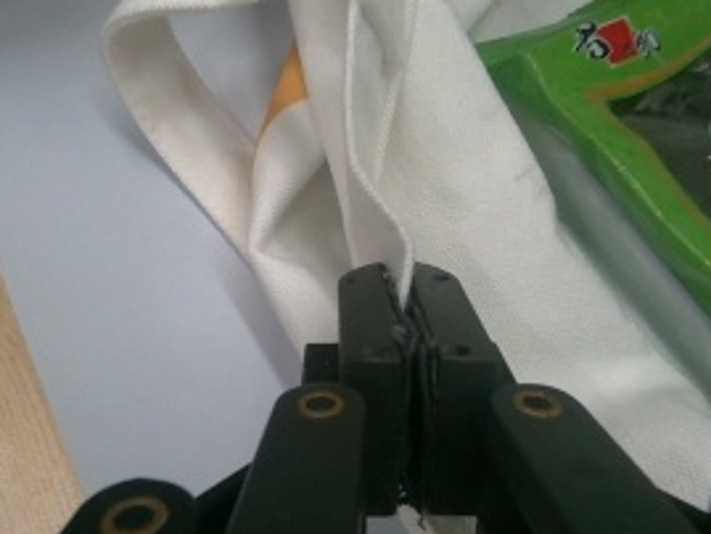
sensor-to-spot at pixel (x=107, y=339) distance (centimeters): 15.1
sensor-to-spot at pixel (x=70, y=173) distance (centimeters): 17.5
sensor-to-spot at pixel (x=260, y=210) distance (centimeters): 13.0
